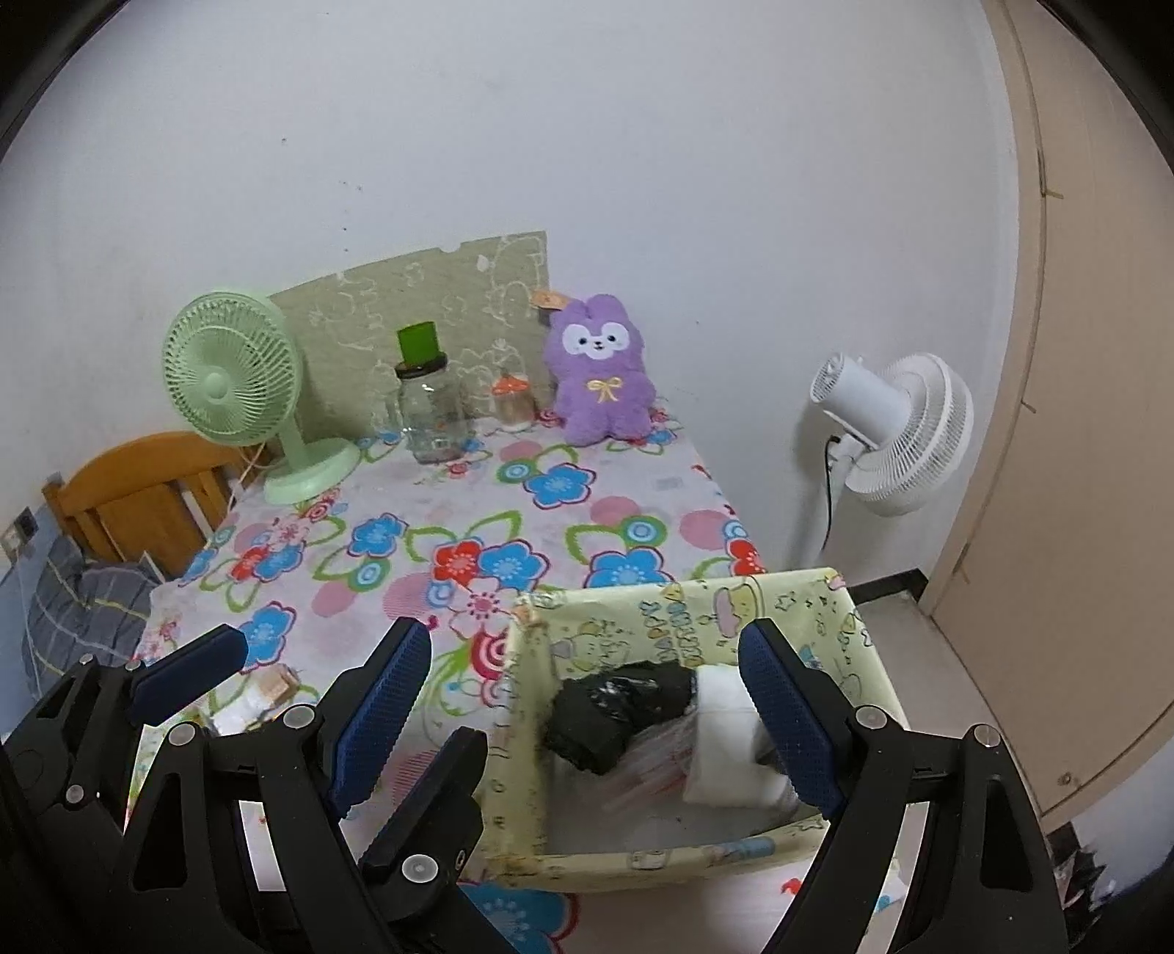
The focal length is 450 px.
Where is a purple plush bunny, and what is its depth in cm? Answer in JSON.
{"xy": [593, 352], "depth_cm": 57.2}
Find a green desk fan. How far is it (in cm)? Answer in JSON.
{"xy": [230, 349], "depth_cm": 38.3}
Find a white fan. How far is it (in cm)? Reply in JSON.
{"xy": [907, 419], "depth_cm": 56.0}
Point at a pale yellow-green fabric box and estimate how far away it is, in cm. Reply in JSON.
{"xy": [572, 634], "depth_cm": 26.2}
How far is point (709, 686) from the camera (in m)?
0.245
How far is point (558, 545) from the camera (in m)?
0.437
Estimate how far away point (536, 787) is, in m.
0.197
